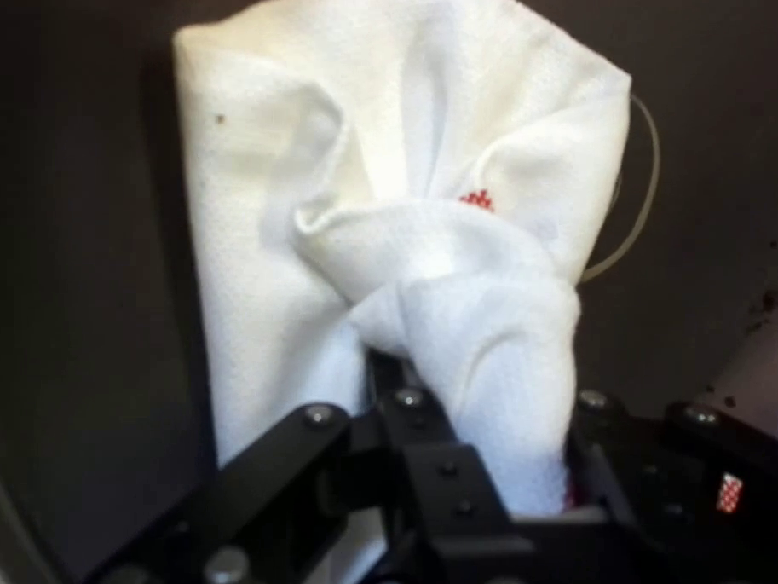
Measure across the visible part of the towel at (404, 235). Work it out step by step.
Actual span ≈ 9.7 cm
Edges: (188, 199), (584, 266)
Span in the image = √((584 − 188)² + (266 − 199)²) = 402 px
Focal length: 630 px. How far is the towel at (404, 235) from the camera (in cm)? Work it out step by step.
Depth = focal length × actual span ÷ span in the image = 630 × 9.7 ÷ 402 = 15.2 cm
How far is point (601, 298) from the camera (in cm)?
20.7
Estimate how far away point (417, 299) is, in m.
0.139
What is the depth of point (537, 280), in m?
0.135
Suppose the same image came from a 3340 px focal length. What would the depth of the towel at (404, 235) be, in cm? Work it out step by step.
Depth = focal length × actual span ÷ span in the image = 3340 × 9.7 ÷ 402 = 80.6 cm
